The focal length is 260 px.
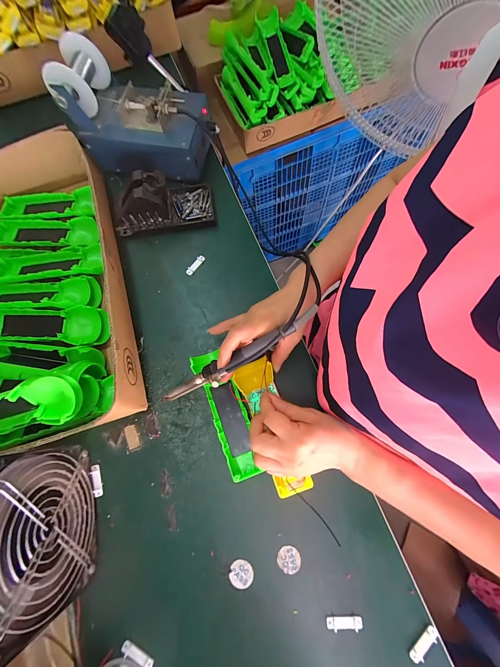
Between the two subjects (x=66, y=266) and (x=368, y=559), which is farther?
(x=66, y=266)

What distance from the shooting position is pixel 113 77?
0.41m

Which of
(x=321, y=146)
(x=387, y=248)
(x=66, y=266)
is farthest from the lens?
(x=321, y=146)

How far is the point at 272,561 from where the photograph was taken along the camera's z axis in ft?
1.00

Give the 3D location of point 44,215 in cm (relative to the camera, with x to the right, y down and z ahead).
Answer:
(-32.0, -18.4, 41.1)

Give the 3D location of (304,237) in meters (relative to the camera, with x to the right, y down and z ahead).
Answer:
(0.235, -0.415, 1.138)

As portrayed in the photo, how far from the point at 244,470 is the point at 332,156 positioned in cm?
86.8

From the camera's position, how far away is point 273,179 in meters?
0.77

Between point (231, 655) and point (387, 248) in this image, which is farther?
point (231, 655)

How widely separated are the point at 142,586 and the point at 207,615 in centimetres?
8.1

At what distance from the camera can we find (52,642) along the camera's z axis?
0.29 metres

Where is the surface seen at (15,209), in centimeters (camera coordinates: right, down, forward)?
(-38.8, -20.5, 43.5)

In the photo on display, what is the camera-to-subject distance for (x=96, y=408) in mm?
310

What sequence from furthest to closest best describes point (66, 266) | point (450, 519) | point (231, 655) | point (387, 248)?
point (66, 266) → point (231, 655) → point (450, 519) → point (387, 248)

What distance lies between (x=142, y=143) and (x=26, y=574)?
1.683 ft

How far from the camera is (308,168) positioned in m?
0.79

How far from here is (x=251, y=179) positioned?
74.0 centimetres

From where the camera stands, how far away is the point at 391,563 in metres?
0.30

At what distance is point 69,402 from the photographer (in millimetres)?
272

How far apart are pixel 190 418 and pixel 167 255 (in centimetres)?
25.2

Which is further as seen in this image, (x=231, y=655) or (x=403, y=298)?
(x=231, y=655)

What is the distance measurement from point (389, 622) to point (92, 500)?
1.185 feet

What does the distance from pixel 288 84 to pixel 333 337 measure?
2.173 feet
